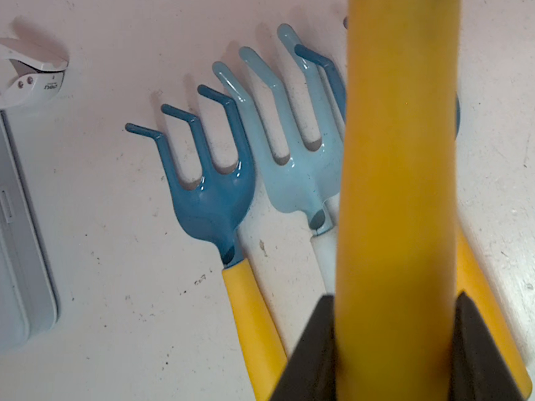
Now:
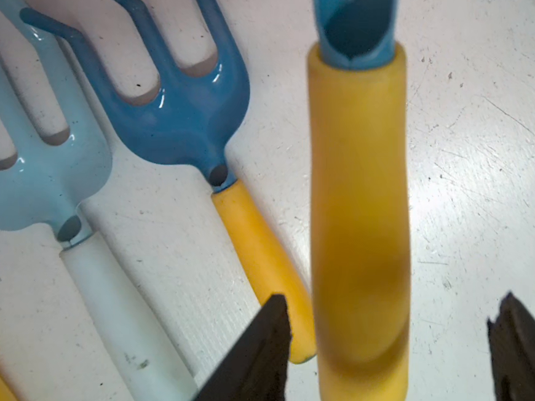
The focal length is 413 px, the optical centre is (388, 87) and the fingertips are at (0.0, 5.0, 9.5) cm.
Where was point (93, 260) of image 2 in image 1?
[330, 249]
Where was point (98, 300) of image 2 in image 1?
[330, 282]
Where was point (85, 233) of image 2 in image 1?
[327, 226]
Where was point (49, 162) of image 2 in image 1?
[308, 163]
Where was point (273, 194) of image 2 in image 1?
[480, 224]
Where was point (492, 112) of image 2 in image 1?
out of view
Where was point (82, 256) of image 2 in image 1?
[323, 244]
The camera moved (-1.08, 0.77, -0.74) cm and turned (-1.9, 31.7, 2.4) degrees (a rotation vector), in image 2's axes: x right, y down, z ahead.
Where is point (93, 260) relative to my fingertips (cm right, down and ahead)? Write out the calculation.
In image 1: (330, 249)
Lens distortion: small
Corrected for the turn = (330, 249) rotated by (1.9, -31.7, -2.4) degrees = (58, 284)
Disparity in x = 58 − 93 = -35 px
Pixels from centre = 58 − 388 = -330 px
Depth = (focal length × move right − pixels from centre × move ahead) / disparity = (413 × (-1.08) − (-330) × (-0.74)) / (-35) = (-446.04 − 244.2) / (-35) = -690.24 / (-35) = 19.7 cm
Right of the camera ≈ -14.1 cm
Down from the camera ≈ 7.7 cm
Offset = (right, down, depth) − fingertips = (-14.1, 7.7, 19.7) − (0.0, 5.0, 9.5) = (-14.1, 2.7, 10.2) cm
Between the fingers? no
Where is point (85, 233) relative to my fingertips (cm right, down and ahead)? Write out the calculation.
In image 1: (327, 226)
Lens distortion: small
Corrected for the turn = (327, 226) rotated by (1.9, -31.7, -2.4) degrees = (52, 257)
Disparity in x = 52 − 85 = -33 px
Pixels from centre = 52 − 388 = -336 px
Depth = (focal length × move right − pixels from centre × move ahead) / disparity = (413 × (-1.08) − (-336) × (-0.74)) / (-33) = (-446.04 − 248.64) / (-33) = -694.68 / (-33) = 21.1 cm
Right of the camera ≈ -15.6 cm
Down from the camera ≈ 7.0 cm
Offset = (right, down, depth) − fingertips = (-15.6, 7.0, 21.1) − (0.0, 5.0, 9.5) = (-15.6, 2.0, 11.6) cm
Between the fingers? no
